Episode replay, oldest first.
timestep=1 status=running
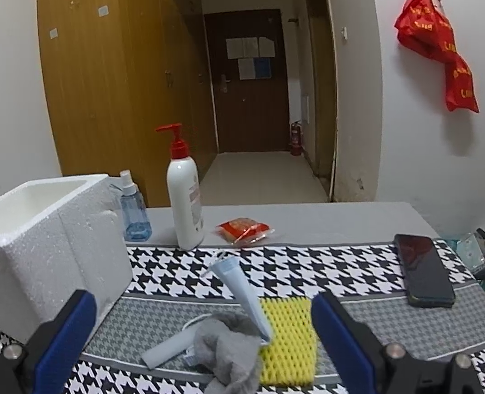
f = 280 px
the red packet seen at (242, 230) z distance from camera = 44.7 cm.
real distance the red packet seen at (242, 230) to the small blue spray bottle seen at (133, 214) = 19.3 cm.
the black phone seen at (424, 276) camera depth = 32.2 cm.
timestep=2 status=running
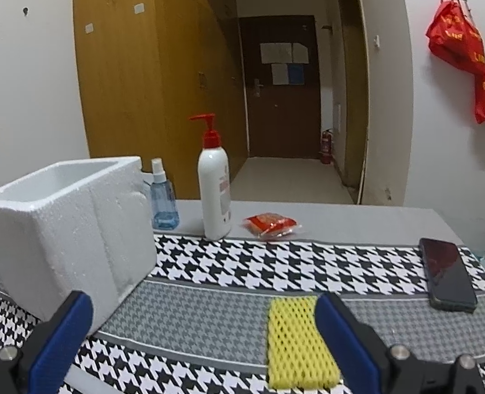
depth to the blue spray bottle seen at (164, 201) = 48.0 cm.
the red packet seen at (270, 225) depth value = 44.8 cm.
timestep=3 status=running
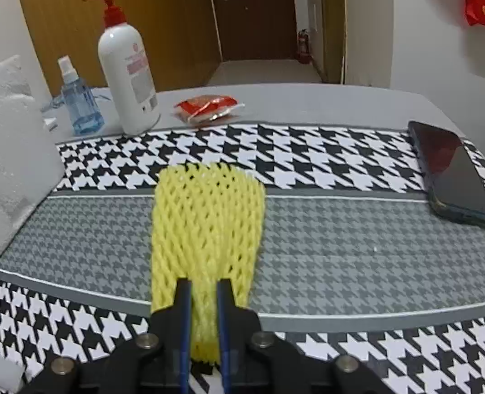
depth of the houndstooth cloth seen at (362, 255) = 17.6 cm.
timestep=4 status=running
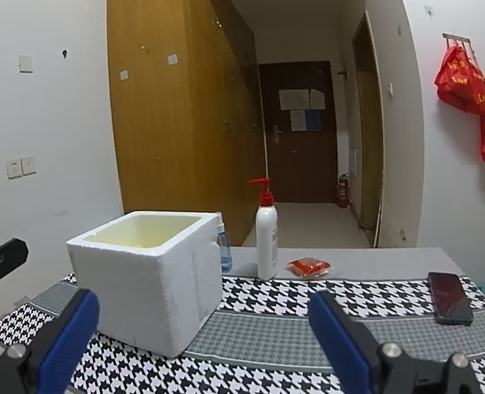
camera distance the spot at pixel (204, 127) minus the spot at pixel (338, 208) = -193.4 cm.
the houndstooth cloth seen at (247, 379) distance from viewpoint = 29.2 cm.
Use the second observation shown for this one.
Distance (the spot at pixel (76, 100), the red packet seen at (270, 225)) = 158.2 cm.
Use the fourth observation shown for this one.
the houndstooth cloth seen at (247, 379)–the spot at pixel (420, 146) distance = 143.3 cm.
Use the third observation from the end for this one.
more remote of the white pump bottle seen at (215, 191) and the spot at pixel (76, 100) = The spot at pixel (76, 100).
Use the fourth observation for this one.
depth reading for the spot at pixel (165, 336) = 31.5 cm.
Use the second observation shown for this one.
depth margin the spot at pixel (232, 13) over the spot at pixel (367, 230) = 255.7 cm.
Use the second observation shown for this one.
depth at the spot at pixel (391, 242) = 41.7 cm.
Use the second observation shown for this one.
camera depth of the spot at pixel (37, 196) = 32.1 cm.
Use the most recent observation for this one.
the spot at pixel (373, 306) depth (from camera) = 41.5 cm.
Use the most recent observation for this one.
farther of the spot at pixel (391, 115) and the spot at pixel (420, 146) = The spot at pixel (391, 115).
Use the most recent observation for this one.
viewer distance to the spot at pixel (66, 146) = 128.3 cm.
